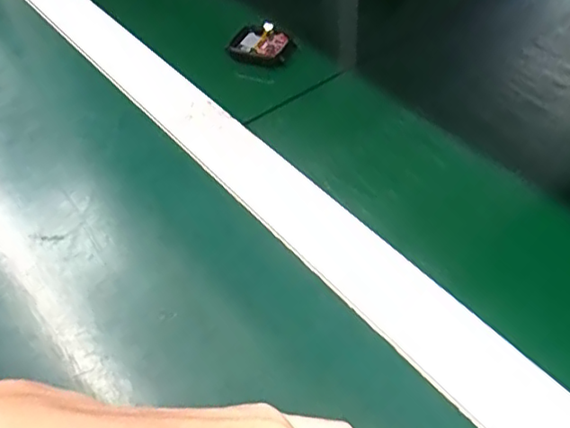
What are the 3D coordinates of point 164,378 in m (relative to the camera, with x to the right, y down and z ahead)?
(-0.057, 0.078, 0.286)

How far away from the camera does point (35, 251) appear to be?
1.112 feet

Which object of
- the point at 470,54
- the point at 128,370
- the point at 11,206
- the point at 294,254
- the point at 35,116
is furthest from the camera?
the point at 470,54

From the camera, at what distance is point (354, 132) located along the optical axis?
0.40 metres

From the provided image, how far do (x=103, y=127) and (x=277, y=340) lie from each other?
205mm

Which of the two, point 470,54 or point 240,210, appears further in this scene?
point 470,54

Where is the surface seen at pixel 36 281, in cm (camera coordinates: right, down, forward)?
(-13.3, 3.6, 32.4)

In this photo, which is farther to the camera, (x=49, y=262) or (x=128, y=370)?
(x=49, y=262)

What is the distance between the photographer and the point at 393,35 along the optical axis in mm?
1612

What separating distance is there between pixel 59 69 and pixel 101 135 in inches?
3.40

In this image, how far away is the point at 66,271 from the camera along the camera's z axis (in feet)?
1.08

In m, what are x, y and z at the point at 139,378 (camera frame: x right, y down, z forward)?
(-0.068, 0.078, 0.286)

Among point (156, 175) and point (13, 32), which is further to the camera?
point (13, 32)

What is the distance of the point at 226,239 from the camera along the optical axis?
0.34 metres

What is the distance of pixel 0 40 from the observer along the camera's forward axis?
49.1 cm

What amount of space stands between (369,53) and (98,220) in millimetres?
1406

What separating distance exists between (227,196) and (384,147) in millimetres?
107

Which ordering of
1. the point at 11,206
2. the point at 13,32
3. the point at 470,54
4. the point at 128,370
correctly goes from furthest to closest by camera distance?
the point at 470,54
the point at 13,32
the point at 11,206
the point at 128,370

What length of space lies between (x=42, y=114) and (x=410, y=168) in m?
0.25

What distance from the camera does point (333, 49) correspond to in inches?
38.10

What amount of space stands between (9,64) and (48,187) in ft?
0.52

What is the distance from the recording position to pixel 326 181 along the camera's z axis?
0.37m

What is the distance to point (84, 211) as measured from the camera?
1.164 ft
